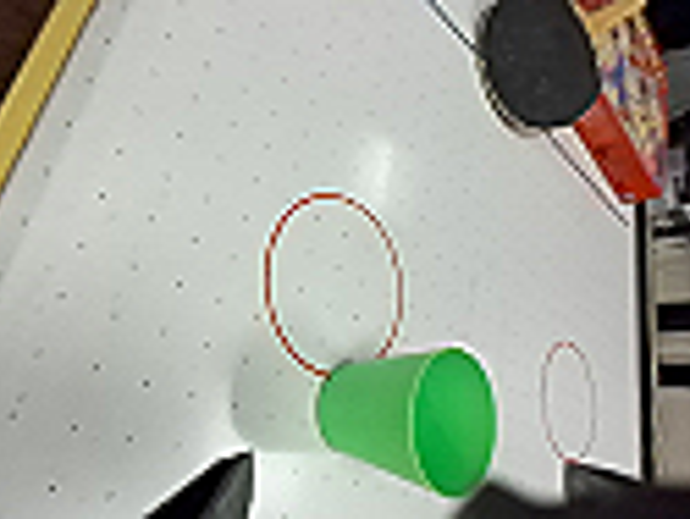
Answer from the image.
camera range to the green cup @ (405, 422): 24.3 centimetres
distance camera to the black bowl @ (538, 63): 51.2 centimetres
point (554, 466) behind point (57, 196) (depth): 26.4 centimetres
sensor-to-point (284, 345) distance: 29.4 centimetres
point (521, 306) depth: 48.2 centimetres
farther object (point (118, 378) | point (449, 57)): point (449, 57)
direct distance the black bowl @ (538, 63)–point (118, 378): 48.4 centimetres
